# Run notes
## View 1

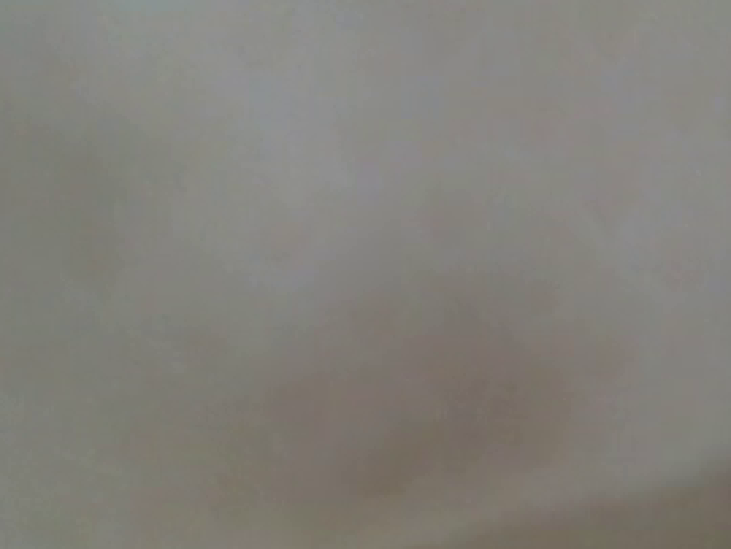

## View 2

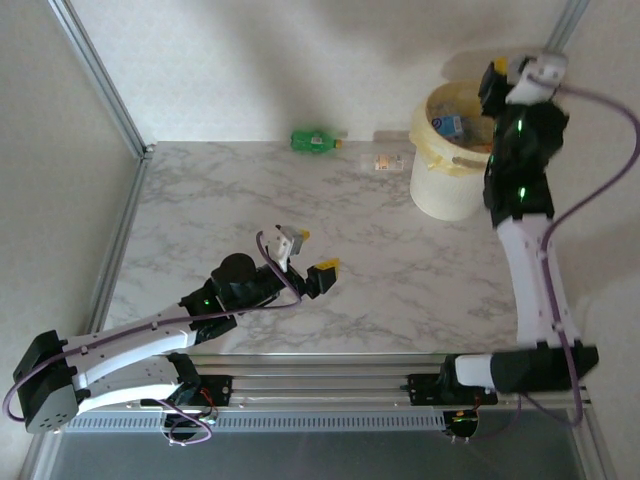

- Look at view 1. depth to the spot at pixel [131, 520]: 42 cm.
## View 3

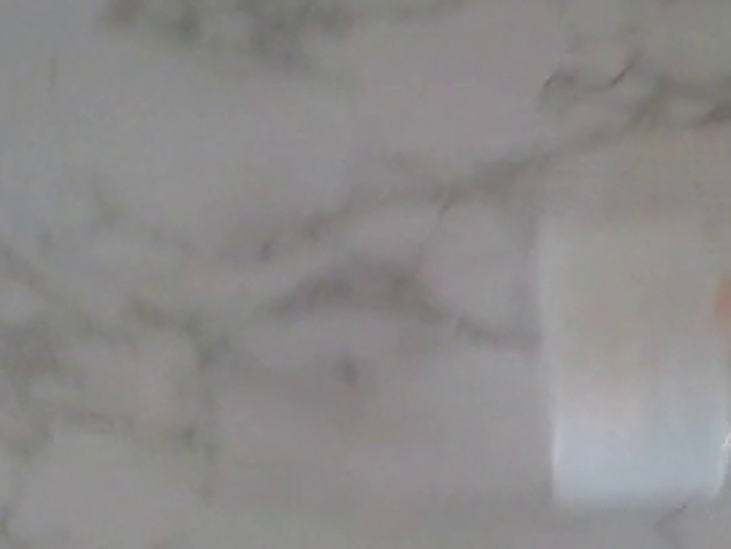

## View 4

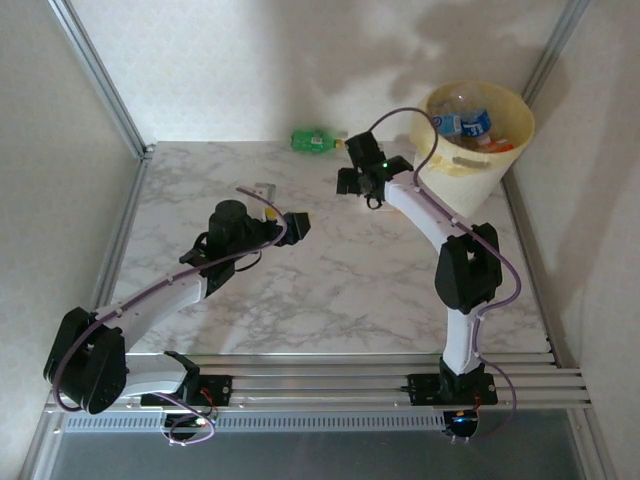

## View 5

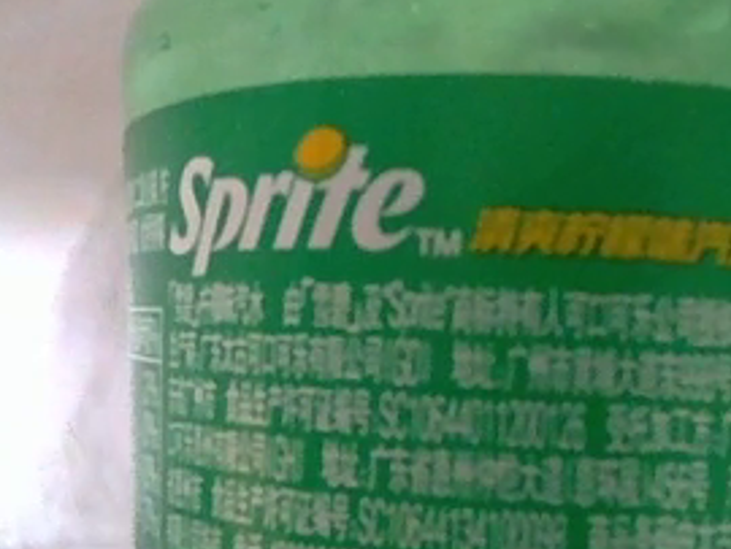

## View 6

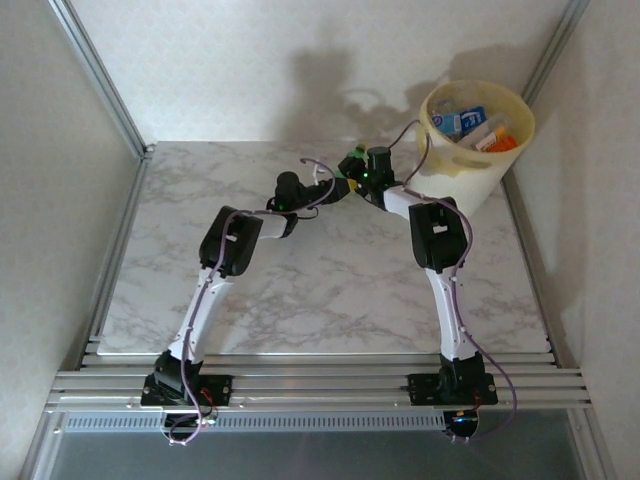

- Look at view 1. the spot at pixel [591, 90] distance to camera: 39 cm.
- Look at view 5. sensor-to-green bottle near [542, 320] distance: 6 cm.
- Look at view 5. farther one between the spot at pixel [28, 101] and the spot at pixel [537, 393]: The spot at pixel [28, 101].
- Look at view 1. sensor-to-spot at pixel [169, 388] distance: 41 cm.
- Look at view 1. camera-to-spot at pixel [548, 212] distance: 41 cm.
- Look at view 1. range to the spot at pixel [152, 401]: 41 cm.
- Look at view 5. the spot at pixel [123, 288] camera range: 30 cm.
